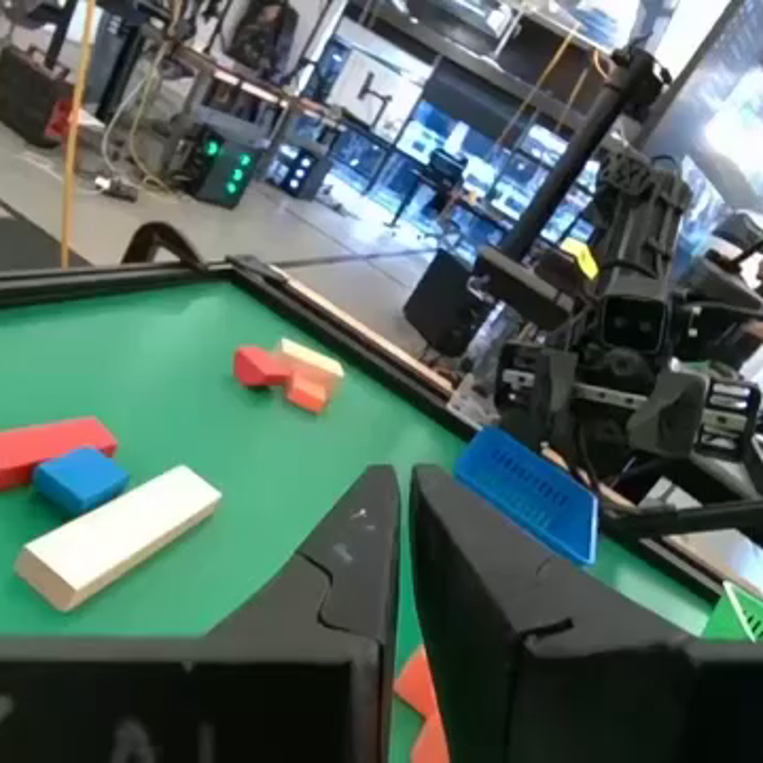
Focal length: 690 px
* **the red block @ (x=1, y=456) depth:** 30.9 cm
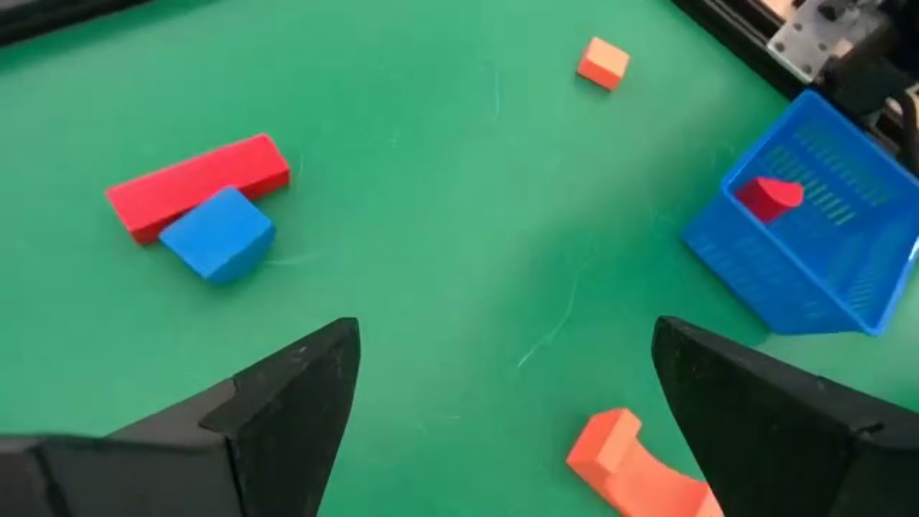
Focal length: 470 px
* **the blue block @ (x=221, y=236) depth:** 19.9 cm
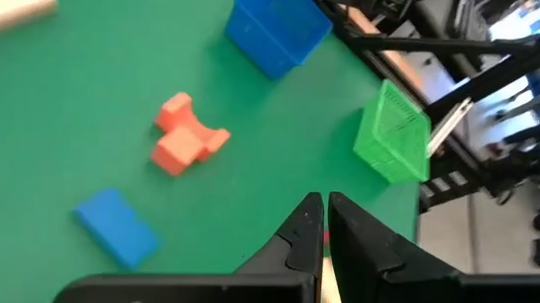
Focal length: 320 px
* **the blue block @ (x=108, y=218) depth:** 22.7 cm
